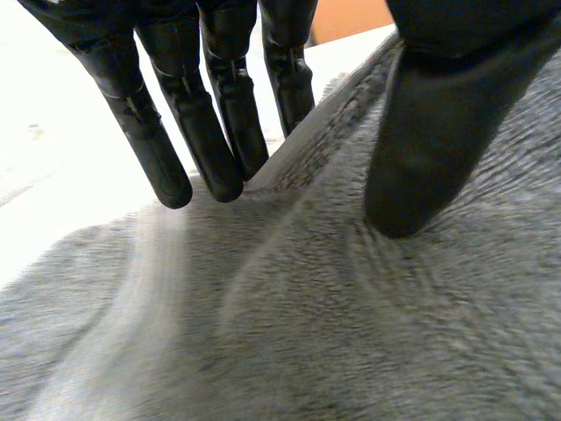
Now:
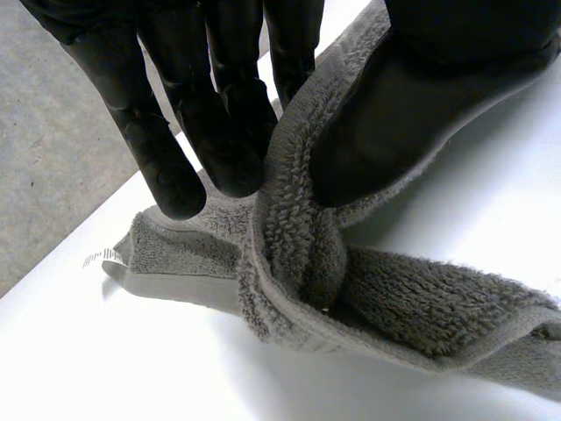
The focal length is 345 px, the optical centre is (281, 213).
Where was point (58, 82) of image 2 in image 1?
out of view
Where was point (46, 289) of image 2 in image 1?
out of view
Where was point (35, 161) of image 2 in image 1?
out of view
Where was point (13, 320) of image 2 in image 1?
out of view
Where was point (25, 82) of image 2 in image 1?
out of view
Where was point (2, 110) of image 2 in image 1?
out of view
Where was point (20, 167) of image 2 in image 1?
out of view
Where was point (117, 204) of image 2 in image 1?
out of view
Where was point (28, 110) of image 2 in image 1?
out of view
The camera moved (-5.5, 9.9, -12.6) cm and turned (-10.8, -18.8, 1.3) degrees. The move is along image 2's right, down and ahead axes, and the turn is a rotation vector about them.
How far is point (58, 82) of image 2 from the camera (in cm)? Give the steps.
Same point in image 1: out of view, so can't triangulate
Depth by eye ≈ 57.5 cm
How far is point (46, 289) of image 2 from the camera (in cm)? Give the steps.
Same point in image 1: out of view, so can't triangulate
Depth by eye ≈ 46.7 cm
